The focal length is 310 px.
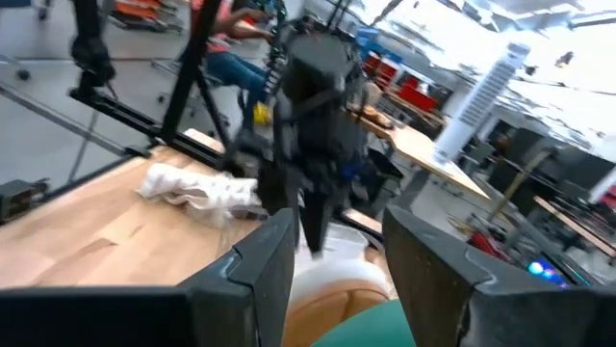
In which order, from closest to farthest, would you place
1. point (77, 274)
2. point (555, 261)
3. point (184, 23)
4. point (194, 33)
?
point (77, 274), point (194, 33), point (555, 261), point (184, 23)

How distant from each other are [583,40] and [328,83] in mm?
5975

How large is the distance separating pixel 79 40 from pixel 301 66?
744 mm

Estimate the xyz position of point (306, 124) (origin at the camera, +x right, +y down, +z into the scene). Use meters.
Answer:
(0.001, -0.052, 0.336)

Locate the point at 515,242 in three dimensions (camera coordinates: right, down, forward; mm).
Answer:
(2359, 776, 3464)

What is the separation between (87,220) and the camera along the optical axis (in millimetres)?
520

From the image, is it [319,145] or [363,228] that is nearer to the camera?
[319,145]

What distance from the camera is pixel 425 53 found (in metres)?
5.040

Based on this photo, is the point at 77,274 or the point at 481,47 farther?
the point at 481,47

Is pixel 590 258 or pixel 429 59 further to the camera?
pixel 429 59

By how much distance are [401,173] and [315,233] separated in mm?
2540

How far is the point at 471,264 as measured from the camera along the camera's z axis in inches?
2.54

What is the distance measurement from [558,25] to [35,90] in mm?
6218

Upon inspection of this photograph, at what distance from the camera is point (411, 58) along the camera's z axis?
16.553ft

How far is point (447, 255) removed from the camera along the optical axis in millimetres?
69

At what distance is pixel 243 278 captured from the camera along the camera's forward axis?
61mm

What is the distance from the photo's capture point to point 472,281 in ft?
0.192

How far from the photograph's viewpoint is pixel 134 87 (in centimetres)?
317.9

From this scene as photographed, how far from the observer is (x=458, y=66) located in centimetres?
500.0

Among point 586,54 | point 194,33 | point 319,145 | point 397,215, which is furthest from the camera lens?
point 586,54

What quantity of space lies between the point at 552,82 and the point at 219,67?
507.7 centimetres

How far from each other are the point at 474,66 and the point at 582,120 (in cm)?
170.9

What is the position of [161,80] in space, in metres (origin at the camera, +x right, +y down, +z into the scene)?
(-1.732, -1.111, 3.713)
